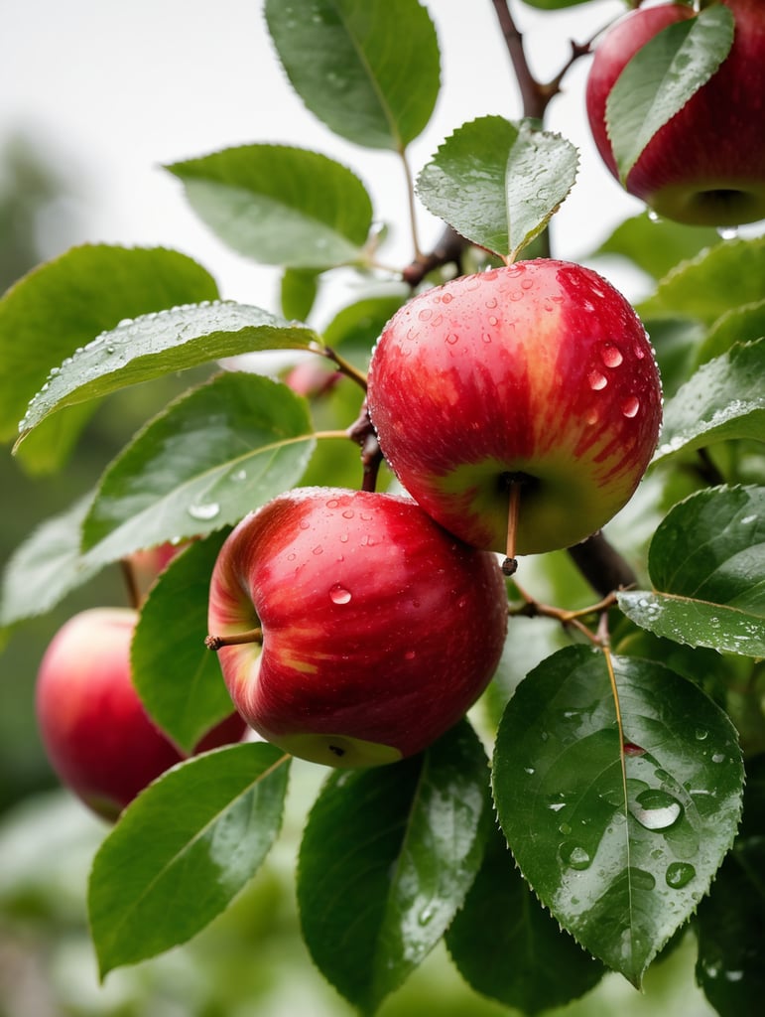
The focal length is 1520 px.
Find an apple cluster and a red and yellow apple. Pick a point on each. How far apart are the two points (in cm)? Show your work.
Apple cluster: pixel (475, 488), depth ~ 37.5 cm
Red and yellow apple: pixel (353, 625), depth ~ 37.6 cm
Difference across the image ~ 4.5 cm
Depth difference = 37.6 - 37.5 = 0.1 cm
Distance = sqrt(difference across the image**2 + depth difference**2) = sqrt(4.5**2 + 0.1**2) = 4.5 cm
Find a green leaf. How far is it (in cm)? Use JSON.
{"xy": [615, 799], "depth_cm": 37.3}
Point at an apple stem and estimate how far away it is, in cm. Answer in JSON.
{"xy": [512, 525], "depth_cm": 36.2}
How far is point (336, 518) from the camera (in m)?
0.39
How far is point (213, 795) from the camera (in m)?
0.47
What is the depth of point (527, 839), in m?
0.37
